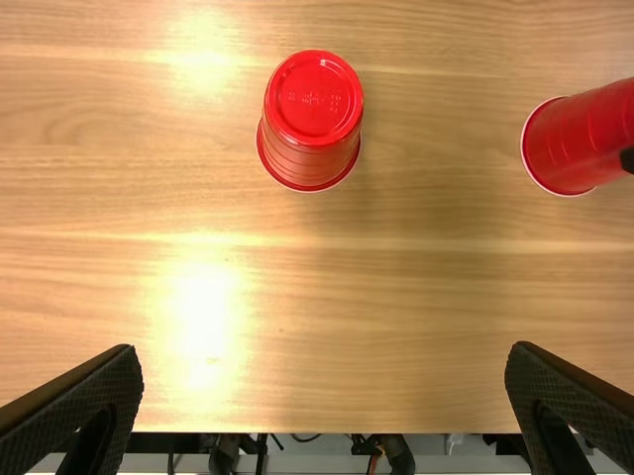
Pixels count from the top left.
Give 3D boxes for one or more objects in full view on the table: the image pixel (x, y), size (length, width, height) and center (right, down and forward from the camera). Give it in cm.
- red plastic cup: [308, 135], [7.7, 7.5, 11.2], [-0.9, -7.8, 29.9] cm

